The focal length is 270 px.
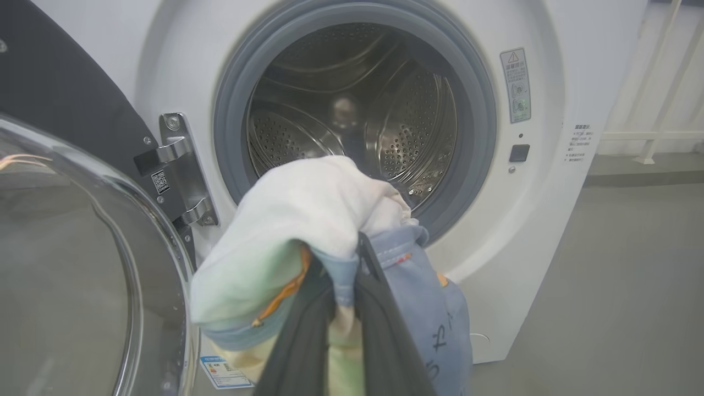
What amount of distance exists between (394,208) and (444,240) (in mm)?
315

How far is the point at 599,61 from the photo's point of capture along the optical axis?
27.5cm

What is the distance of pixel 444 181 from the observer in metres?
0.393

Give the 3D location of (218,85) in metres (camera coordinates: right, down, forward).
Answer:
(-0.138, -0.110, 0.277)

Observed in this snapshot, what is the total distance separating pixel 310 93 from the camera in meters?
0.625

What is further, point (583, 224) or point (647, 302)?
point (583, 224)

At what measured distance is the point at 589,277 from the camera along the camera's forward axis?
2.443 feet

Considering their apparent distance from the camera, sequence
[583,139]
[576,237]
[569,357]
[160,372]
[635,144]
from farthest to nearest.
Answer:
[635,144], [576,237], [569,357], [583,139], [160,372]

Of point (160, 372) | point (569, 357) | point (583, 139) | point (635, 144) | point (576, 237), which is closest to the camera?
point (160, 372)

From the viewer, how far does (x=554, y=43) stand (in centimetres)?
26.8

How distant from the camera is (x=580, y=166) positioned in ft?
1.095

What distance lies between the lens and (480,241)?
1.298 feet

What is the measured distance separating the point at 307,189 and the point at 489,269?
1.316 feet

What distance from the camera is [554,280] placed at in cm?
74.2

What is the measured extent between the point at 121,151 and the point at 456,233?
39.7 cm

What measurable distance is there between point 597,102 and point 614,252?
0.830 metres

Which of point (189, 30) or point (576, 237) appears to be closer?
point (189, 30)

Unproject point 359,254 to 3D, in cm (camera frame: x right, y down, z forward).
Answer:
(0.3, 2.0, 8.6)

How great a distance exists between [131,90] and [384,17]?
256mm

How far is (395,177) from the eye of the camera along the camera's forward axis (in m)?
0.737

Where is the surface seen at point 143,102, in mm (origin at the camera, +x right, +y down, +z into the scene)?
(-212, -92, 268)

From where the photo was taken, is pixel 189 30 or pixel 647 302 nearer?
pixel 189 30

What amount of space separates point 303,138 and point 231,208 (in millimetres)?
378
